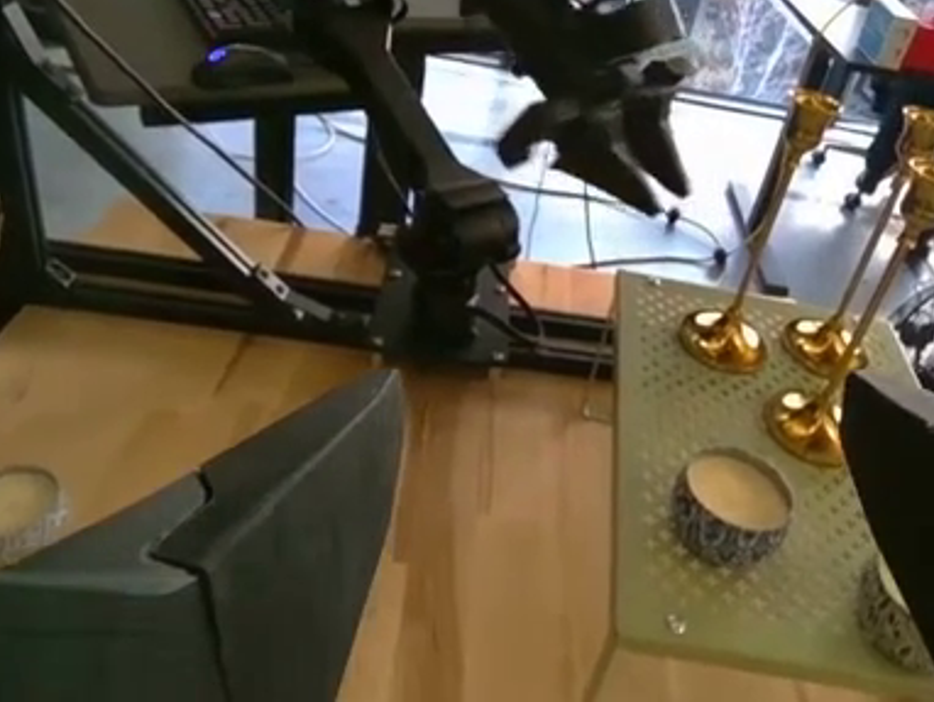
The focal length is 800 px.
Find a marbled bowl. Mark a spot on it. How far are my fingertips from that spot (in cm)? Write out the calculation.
Where the fingertips would meet: at (639, 398), depth ~ 10.9 cm
Marbled bowl: at (729, 485), depth ~ 42.4 cm
Forward = object depth - fingertip depth = 42.4 - 10.9 = 31.5 cm
Right of the fingertips ~ 7.9 cm
Down from the fingertips ~ 10.1 cm
Straight-line distance = sqrt(forward**2 + right**2 + down**2) = sqrt(31.5**2 + 7.9**2 + 10.1**2) = 34.0 cm
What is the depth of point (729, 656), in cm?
37.8
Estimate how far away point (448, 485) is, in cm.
62.1
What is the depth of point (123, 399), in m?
0.626
